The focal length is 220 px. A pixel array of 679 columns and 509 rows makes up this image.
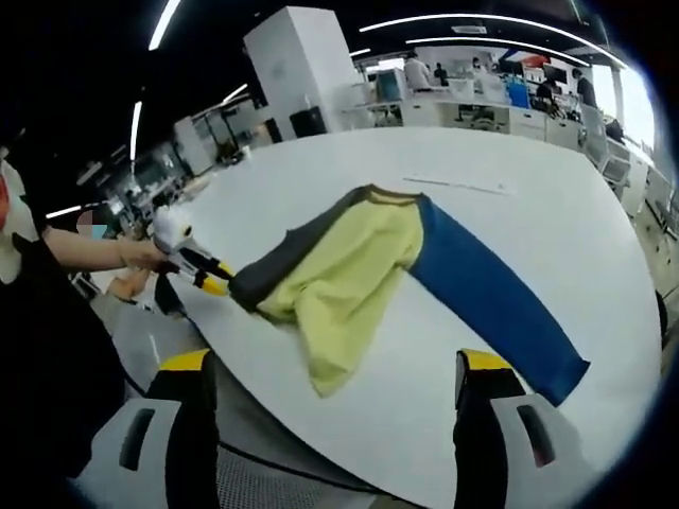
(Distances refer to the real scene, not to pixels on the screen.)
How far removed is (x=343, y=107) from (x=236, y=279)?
3.08 m

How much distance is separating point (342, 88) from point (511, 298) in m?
3.32

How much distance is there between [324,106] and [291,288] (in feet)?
9.45

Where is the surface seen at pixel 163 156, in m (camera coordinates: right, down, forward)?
(-4.432, -2.555, 4.110)

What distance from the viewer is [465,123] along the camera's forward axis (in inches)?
124.40

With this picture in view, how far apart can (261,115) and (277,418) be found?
401.3cm

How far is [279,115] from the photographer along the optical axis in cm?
286.3

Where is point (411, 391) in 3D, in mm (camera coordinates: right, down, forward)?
(82, 150, 204)

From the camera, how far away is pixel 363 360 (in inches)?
9.88

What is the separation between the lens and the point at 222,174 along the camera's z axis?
4.635 feet

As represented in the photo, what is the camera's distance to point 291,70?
221.1cm

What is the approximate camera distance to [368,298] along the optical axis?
0.31 meters

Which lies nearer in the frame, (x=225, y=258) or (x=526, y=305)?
(x=526, y=305)

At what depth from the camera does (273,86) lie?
8.291 feet

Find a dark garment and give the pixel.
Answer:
(48,371)

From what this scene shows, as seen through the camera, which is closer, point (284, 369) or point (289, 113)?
point (284, 369)

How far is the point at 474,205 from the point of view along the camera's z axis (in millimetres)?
401

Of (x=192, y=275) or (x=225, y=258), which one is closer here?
(x=192, y=275)
